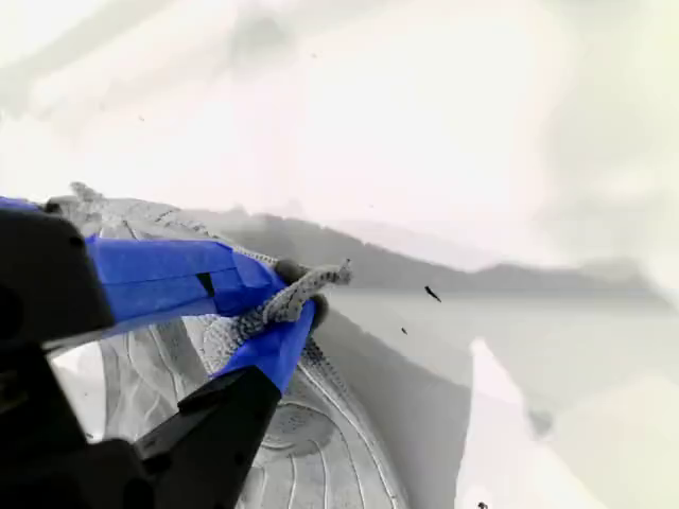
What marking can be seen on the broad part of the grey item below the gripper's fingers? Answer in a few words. Curved, pale lines
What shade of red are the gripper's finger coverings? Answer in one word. Blue
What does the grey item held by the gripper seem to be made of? It seems to be made of fabric, with a knitted or woven look.
Does the camera see pixel column 343, row 97 at a greater distance than pixel column 556, row 49? yes
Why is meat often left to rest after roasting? Resting helps the meat keep more of its juices when it is cut.
How far does the camera sit from the spot at pixel column 319, row 455? The depth is 178mm.
